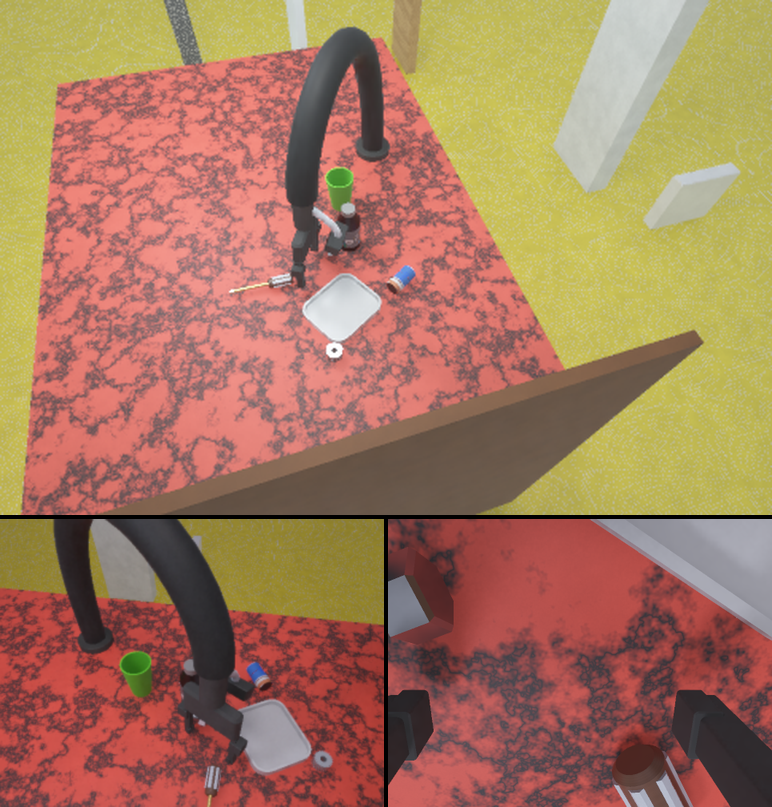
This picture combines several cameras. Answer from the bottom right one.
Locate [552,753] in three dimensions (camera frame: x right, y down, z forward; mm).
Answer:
(-12, 40, 149)

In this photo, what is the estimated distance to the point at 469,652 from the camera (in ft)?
0.42

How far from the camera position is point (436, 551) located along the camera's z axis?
11.4 centimetres

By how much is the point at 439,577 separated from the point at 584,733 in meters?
0.08

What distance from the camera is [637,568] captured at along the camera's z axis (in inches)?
4.81

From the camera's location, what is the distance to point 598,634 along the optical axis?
0.13 m

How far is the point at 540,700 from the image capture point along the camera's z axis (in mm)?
139

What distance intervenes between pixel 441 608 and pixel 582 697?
0.06 meters

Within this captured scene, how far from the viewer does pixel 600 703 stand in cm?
14.2

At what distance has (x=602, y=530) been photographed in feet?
0.38

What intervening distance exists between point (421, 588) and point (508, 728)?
69 mm

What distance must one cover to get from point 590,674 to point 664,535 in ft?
0.19

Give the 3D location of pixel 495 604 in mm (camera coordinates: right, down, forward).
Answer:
(-31, -21, 122)

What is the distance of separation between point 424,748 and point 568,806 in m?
0.07

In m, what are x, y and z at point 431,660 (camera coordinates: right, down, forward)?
(-0.057, -0.001, 0.128)

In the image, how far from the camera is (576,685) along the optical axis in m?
0.14

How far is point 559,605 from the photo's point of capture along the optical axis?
12.5 centimetres

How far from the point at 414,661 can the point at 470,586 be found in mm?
37
